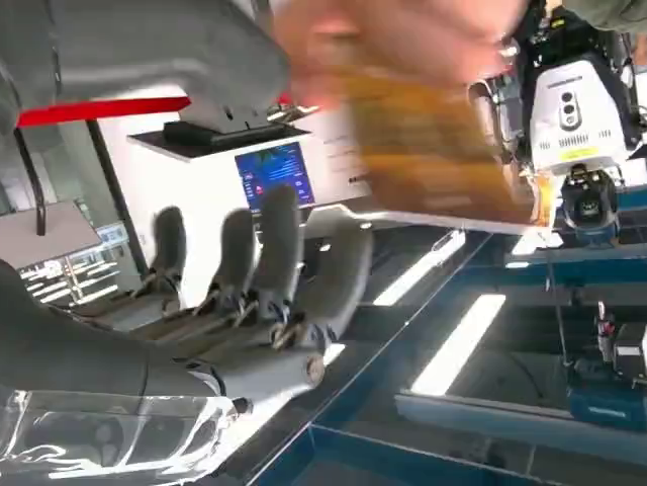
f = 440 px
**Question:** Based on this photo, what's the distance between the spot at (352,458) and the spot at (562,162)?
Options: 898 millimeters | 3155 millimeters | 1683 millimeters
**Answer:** 1683 millimeters

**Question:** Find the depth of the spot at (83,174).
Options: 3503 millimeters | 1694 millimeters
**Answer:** 3503 millimeters

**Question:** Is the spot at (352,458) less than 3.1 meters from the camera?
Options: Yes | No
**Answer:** Yes

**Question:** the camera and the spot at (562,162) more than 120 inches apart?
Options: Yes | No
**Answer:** No

